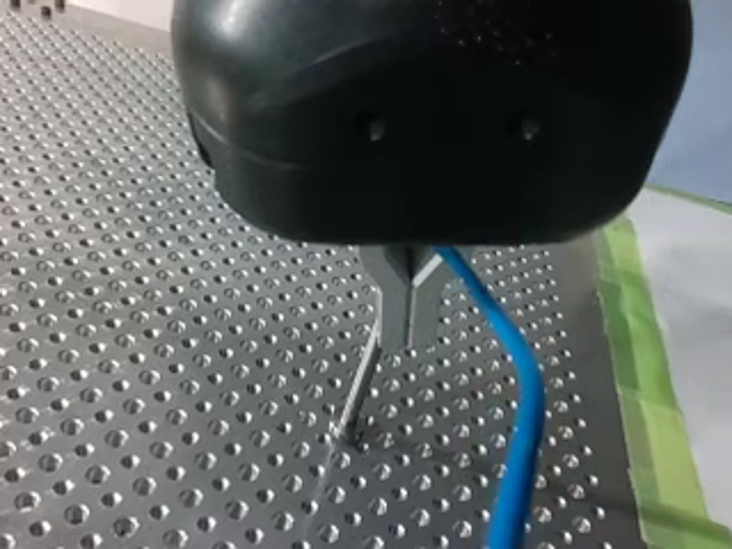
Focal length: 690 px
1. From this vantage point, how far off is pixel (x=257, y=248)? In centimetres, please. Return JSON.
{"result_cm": 44.9}
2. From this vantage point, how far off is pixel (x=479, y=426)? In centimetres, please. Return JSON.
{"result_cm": 37.0}
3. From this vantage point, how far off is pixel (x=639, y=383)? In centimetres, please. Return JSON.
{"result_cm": 43.8}
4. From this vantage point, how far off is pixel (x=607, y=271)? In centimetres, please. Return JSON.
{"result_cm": 54.6}
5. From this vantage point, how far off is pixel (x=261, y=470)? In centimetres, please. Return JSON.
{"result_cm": 31.2}
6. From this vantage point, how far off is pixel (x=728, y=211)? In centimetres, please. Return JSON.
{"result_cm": 72.8}
